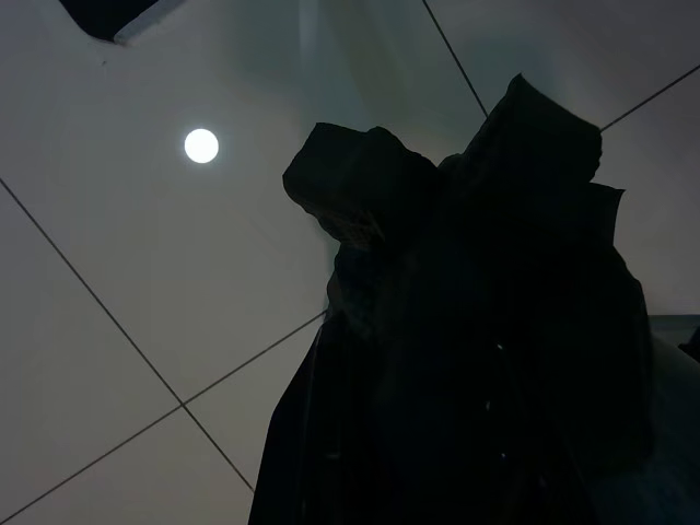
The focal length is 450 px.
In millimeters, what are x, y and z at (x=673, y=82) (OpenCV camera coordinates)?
(374, -208, 523)

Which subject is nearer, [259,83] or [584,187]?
[584,187]

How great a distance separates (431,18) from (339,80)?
0.387 ft

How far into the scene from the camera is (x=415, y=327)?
7.5 centimetres

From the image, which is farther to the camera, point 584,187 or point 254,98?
point 254,98

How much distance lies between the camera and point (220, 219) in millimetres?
524

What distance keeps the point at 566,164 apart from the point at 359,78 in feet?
1.49

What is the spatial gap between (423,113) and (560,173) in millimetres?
454

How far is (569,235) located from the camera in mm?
79

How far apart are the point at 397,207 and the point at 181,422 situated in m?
0.60

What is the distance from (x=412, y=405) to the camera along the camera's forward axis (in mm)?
72

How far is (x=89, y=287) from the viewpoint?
53.7cm

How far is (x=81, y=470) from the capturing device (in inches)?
23.25

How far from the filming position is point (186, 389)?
1.886 ft

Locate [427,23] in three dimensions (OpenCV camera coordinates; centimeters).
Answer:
(7.8, -25.5, 48.1)

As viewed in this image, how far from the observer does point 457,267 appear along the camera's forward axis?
0.251 ft

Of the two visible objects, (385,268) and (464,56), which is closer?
(385,268)

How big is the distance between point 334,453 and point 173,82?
0.51 m

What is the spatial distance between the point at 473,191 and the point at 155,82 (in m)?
0.50

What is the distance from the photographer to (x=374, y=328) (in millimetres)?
82

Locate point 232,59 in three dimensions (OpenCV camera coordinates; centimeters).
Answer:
(-13.3, -21.7, 48.4)
